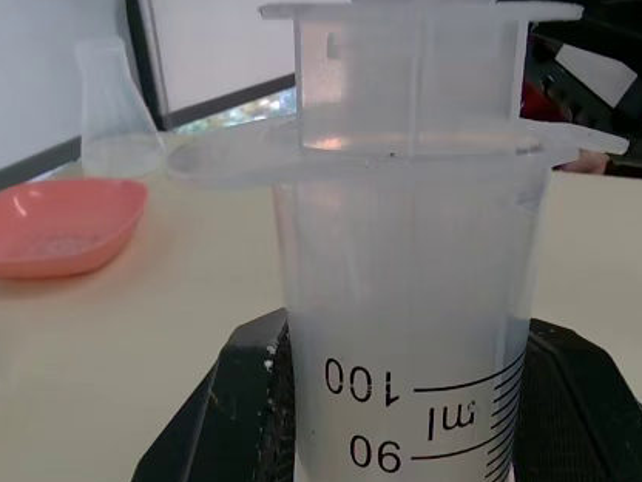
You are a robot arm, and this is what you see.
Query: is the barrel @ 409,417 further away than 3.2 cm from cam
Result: Yep
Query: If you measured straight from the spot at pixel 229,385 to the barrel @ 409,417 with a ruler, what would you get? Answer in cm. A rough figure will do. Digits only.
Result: 2
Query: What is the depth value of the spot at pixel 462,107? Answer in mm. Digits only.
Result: 72
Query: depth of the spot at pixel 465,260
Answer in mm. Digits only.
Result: 71
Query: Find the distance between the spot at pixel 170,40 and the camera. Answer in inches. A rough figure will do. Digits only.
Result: 36
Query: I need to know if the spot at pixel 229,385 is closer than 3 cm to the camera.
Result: Nope
